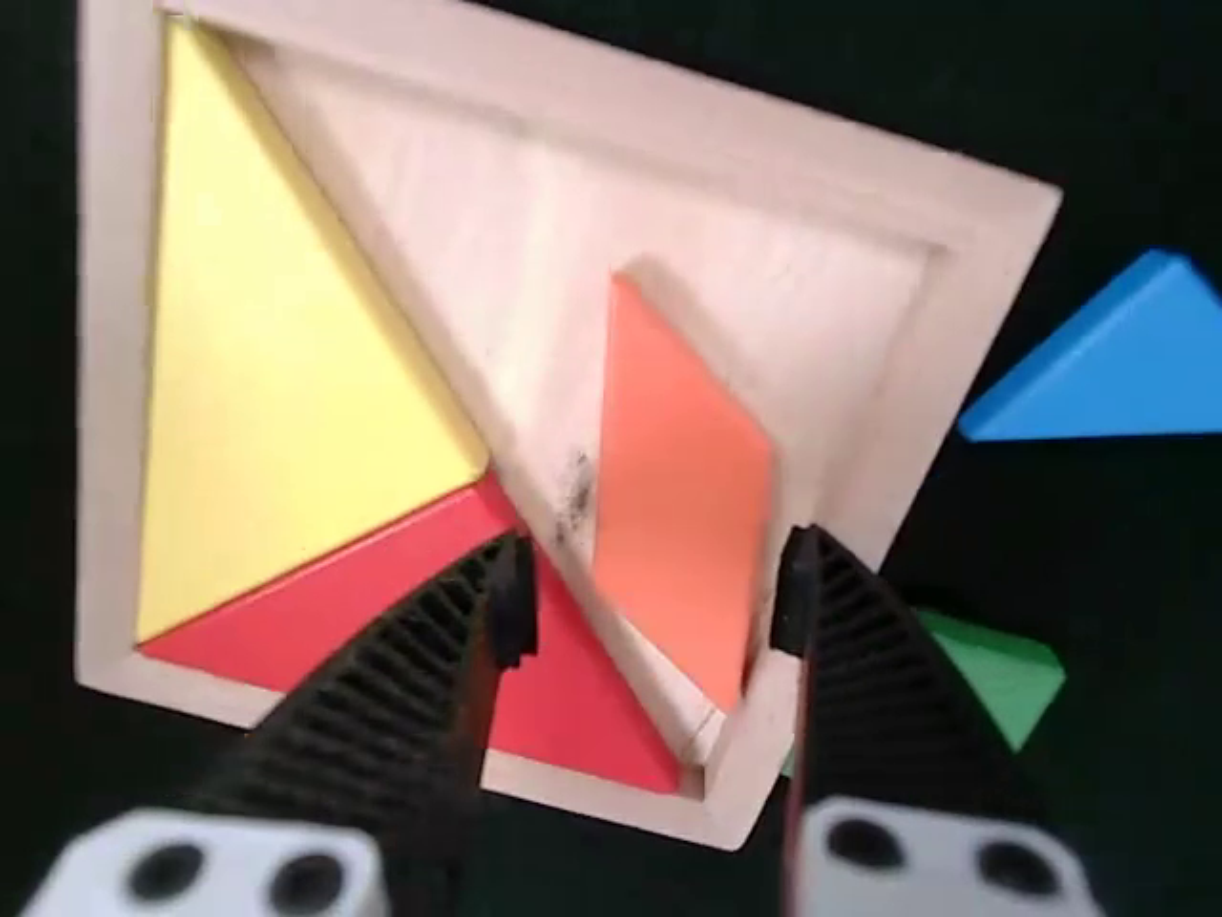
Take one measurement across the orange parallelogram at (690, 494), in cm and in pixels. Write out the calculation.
True size ~ 2.6 cm
Edges: (599, 489), (770, 499)
Size in pixels = sqrt((770 - 599)**2 + (499 - 489)**2) = 171 px
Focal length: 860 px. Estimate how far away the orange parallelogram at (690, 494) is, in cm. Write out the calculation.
Distance from the camera = focal length * true size / size in pixels = 860 * 2.6 / 171 = 13.1 cm
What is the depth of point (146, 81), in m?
0.110
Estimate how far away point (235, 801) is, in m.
0.080
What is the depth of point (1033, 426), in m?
0.118
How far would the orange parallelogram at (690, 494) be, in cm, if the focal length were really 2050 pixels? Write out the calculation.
Distance from the camera = focal length * true size / size in pixels = 2050 * 2.6 / 171 = 31.2 cm
